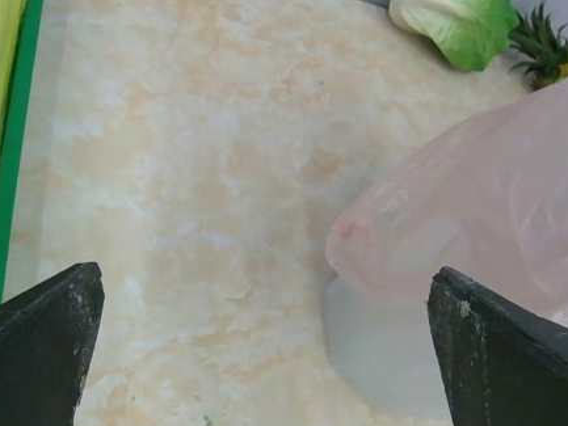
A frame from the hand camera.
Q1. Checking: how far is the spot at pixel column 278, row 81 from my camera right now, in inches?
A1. Approximately 23.4 in.

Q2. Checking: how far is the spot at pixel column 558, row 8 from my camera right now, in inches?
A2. Approximately 31.1 in.

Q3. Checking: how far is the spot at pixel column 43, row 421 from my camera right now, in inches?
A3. Approximately 4.4 in.

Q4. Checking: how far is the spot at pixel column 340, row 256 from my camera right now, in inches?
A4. Approximately 14.1 in.

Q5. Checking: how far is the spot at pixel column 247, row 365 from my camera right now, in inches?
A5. Approximately 18.1 in.

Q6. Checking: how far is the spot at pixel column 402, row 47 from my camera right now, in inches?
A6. Approximately 28.2 in.

